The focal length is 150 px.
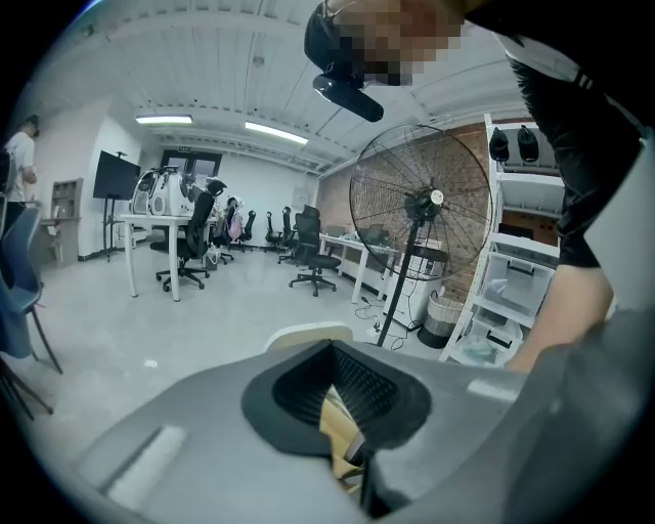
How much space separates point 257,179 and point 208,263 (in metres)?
2.91

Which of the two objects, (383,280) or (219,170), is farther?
(219,170)

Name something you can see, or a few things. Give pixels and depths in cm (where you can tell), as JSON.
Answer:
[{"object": "big pedestal fan", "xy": [422, 200], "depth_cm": 63.4}, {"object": "wall screen", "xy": [112, 175]}]

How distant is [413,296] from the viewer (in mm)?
1401

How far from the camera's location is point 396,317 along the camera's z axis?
1514 millimetres

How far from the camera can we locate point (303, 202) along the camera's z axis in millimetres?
4372

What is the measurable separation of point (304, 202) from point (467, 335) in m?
4.63

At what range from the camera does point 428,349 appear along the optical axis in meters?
1.12

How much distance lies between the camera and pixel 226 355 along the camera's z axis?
752 millimetres

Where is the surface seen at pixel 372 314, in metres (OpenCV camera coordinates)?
(0.479, 0.582, 1.664)

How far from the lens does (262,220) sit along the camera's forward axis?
4.05 meters

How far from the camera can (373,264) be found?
246.1 centimetres

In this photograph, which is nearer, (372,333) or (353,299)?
(372,333)

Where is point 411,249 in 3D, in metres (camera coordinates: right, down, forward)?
(0.443, -0.077, 0.772)

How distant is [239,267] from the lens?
239.2cm

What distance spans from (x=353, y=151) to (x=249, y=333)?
158.36 inches

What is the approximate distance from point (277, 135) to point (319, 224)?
2.52 metres

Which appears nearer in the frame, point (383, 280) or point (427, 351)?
point (427, 351)
